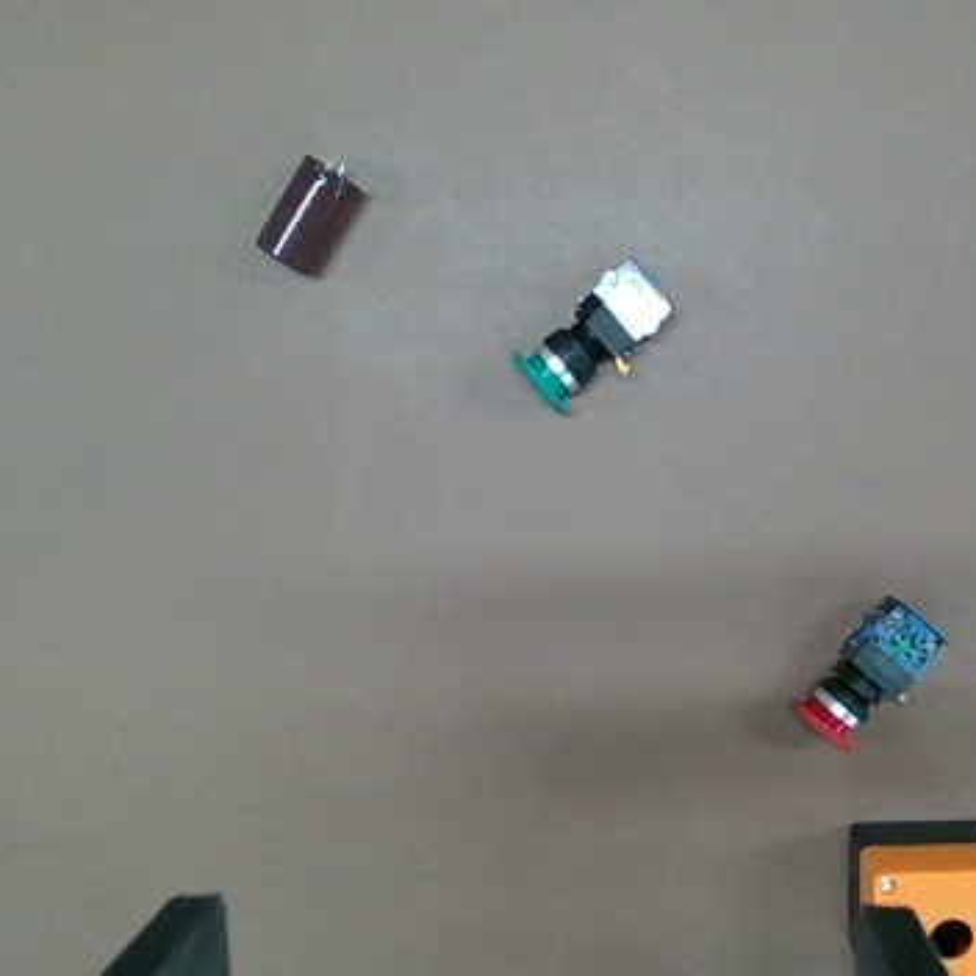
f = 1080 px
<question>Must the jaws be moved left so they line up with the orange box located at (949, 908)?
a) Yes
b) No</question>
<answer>b</answer>
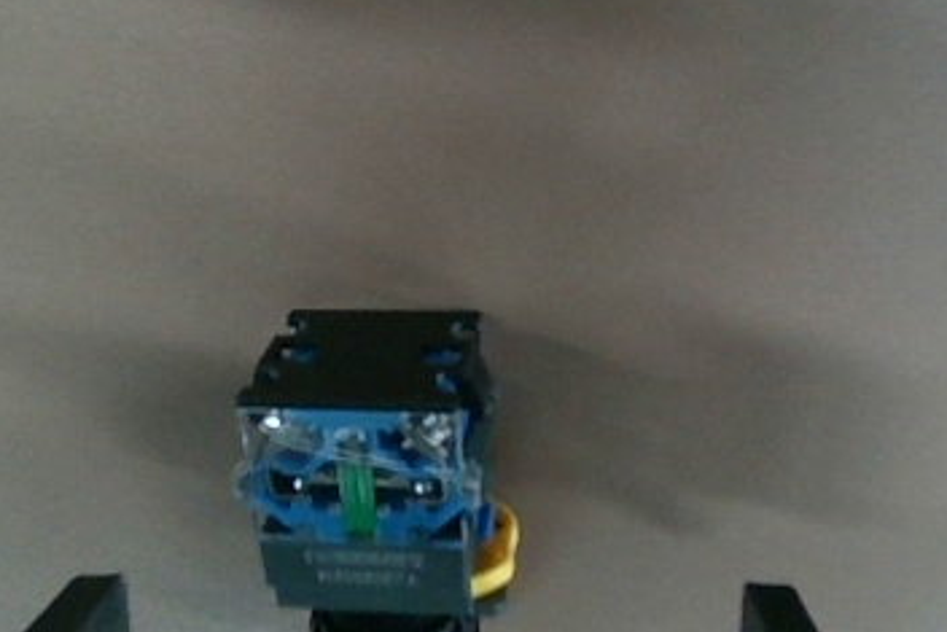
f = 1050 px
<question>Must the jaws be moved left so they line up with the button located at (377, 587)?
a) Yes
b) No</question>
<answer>a</answer>
